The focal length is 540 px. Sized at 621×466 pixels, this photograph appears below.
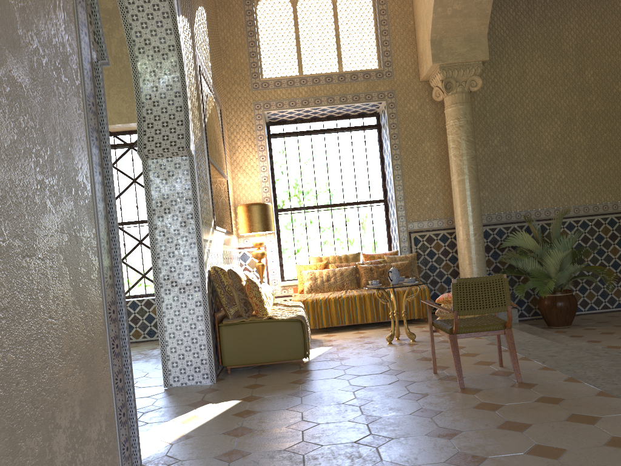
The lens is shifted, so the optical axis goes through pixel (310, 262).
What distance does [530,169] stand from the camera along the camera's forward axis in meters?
12.4

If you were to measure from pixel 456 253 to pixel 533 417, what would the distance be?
795 centimetres

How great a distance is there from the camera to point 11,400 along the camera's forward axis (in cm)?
232

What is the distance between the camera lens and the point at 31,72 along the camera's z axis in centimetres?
280

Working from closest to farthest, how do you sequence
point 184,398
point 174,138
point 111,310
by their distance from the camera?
point 111,310 < point 184,398 < point 174,138

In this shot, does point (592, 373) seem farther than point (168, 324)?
No

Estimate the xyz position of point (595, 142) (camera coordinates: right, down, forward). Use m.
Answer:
(6.62, -2.79, 12.46)

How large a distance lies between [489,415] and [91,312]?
140 inches

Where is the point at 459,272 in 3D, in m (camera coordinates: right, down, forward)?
(3.28, 0.21, 11.78)

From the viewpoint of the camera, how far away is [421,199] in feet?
40.6

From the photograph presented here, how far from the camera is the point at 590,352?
25.7 ft

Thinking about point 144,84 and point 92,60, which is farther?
point 144,84

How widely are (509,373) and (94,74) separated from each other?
5.34m

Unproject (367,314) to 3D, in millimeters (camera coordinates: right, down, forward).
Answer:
(1175, 1044, 11005)

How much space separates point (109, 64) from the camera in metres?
3.98

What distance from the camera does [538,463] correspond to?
3.79 meters

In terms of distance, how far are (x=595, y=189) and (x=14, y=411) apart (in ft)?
42.9

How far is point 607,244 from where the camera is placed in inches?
492

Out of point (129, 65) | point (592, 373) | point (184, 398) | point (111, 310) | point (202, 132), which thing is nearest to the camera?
point (111, 310)

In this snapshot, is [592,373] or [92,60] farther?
[592,373]

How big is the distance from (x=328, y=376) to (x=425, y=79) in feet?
26.4

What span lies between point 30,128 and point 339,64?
1077cm

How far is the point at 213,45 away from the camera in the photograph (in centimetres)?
1107
